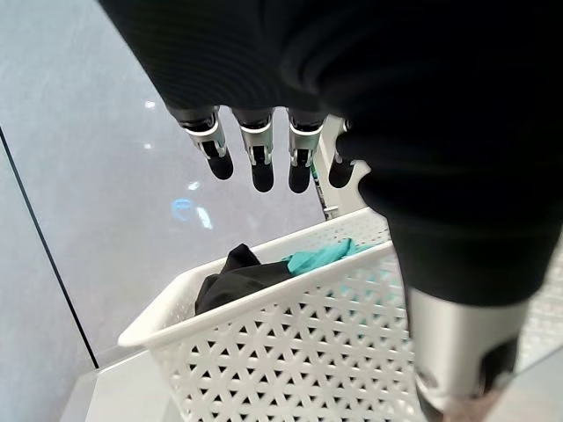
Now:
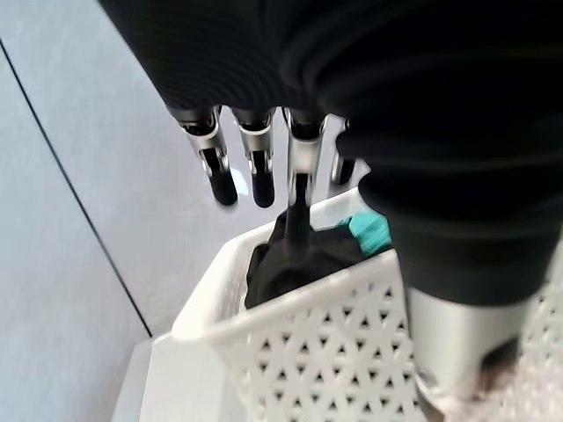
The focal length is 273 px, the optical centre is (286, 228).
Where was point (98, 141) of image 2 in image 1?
[65, 172]
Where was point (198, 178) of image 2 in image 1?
[161, 210]
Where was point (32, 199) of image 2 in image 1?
out of view
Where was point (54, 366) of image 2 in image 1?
out of view
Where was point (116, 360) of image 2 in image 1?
[57, 392]
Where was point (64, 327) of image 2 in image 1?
[6, 355]
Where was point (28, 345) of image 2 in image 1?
out of view
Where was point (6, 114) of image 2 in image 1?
out of view
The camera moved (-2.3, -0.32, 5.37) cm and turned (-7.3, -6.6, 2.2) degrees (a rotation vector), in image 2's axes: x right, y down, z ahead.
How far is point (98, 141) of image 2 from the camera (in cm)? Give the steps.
Match in image 1: (65, 172)
Lens distortion: small
Corrected for the turn = (65, 172) rotated by (7.3, 6.6, -2.2) degrees = (105, 148)
Parallax in x = 105 - 98 = 7 px, too small to triangulate
Depth ≈ 49.3 cm
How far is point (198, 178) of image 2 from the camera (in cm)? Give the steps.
Match in image 1: (161, 210)
Lens distortion: small
Corrected for the turn = (161, 210) rotated by (7.3, 6.6, -2.2) degrees = (195, 180)
Parallax in x = 195 - 198 = -3 px, too small to triangulate
Depth ≈ 55.0 cm
